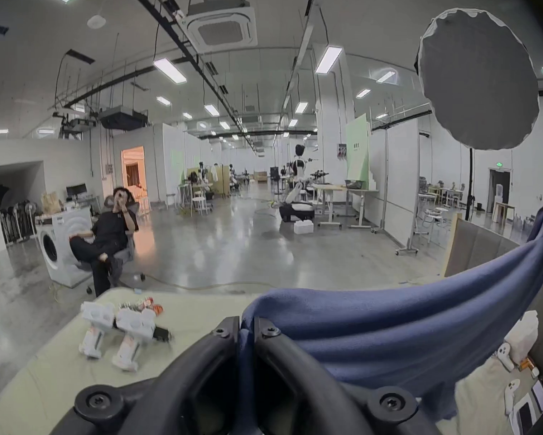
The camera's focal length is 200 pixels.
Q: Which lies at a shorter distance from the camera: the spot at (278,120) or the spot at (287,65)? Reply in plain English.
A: When the spot at (278,120) and the spot at (287,65) are compared by distance to the camera, the closer is the spot at (287,65).
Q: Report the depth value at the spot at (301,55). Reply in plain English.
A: The spot at (301,55) lies at roughly 4.19 m from the camera.
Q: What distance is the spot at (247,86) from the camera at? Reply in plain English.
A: From where the picture was taken, the spot at (247,86) is about 6.07 m away.
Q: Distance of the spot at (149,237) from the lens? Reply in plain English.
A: The camera is separated from the spot at (149,237) by 3.29 m.
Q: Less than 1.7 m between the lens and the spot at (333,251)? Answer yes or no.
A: no
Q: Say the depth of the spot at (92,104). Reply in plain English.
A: The spot at (92,104) is at a depth of 4.17 m.
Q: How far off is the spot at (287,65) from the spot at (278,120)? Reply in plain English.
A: The vector from the spot at (278,120) to the spot at (287,65) has a length of 2.20 m.
